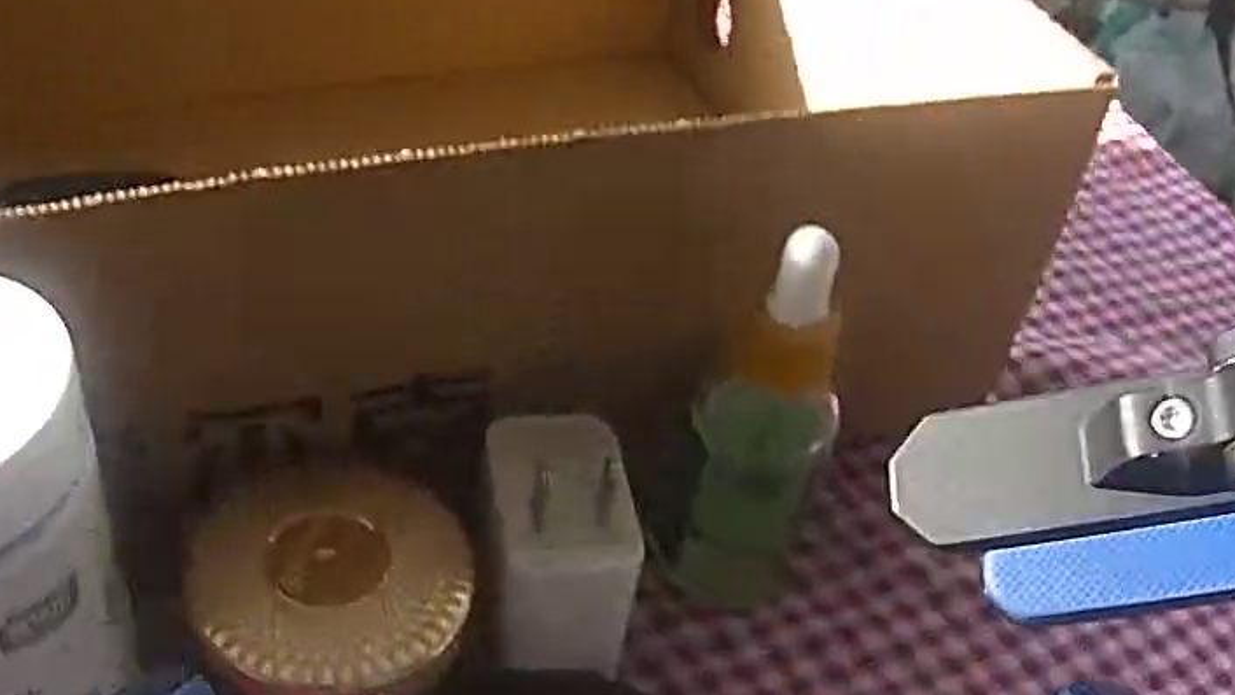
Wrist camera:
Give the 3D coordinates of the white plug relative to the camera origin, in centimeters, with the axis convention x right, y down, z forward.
[-1.3, 2.9, 23.9]
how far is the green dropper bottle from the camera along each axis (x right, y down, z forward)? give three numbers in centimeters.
[2.5, 1.1, 25.7]
